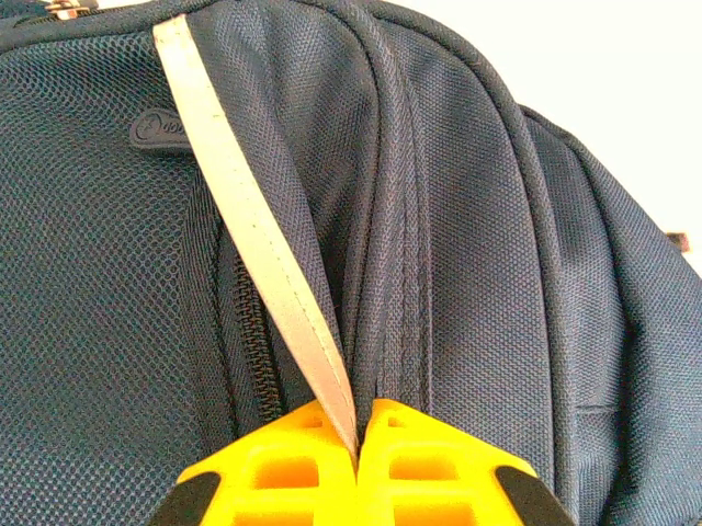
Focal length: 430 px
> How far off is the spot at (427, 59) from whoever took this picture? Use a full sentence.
Looking through the camera, the spot at (427, 59) is about 11.8 centimetres away.
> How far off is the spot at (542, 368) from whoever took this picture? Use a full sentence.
Looking through the camera, the spot at (542, 368) is about 9.8 centimetres away.
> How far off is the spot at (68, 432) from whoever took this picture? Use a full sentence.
Looking through the camera, the spot at (68, 432) is about 10.1 centimetres away.
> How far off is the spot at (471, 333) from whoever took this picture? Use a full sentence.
Looking through the camera, the spot at (471, 333) is about 9.9 centimetres away.
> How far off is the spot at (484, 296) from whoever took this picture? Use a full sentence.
Looking through the camera, the spot at (484, 296) is about 10.1 centimetres away.
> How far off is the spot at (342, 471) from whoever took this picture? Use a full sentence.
Looking through the camera, the spot at (342, 471) is about 6.3 centimetres away.
